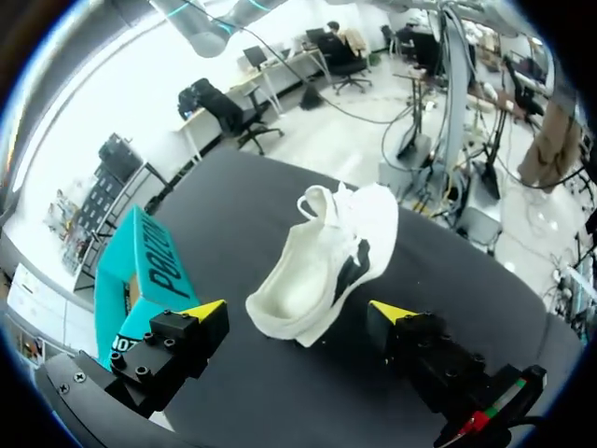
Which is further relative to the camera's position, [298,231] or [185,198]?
[185,198]

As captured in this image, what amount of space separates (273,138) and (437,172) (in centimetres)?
191.4

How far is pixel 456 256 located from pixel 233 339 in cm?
40.6

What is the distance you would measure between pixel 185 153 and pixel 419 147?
3.012m

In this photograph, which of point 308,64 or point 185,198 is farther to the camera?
point 308,64

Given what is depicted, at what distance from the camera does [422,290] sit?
9.50 inches

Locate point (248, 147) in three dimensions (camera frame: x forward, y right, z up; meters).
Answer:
(2.330, -0.652, 1.057)

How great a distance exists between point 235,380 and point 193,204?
1.756ft

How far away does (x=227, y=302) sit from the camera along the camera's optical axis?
34.4 centimetres

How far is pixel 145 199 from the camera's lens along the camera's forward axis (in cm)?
235.0

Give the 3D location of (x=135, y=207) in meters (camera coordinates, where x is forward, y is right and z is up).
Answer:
(0.427, -0.477, 0.062)

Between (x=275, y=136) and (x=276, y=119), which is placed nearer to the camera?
(x=275, y=136)

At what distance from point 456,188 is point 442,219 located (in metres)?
0.199

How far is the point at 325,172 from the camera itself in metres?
1.582

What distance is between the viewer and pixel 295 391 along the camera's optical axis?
21.9 cm

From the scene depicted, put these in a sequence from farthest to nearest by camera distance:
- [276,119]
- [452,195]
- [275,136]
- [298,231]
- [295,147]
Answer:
[276,119]
[275,136]
[295,147]
[452,195]
[298,231]

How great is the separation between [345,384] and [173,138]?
323.7cm

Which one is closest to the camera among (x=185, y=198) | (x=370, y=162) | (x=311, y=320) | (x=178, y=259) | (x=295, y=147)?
(x=311, y=320)

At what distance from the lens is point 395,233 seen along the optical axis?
275mm

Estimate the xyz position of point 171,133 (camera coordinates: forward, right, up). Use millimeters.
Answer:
(2207, -1891, 1418)

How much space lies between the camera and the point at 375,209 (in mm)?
273

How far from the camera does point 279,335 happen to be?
0.205m

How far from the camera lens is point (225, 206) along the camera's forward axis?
1.675 feet
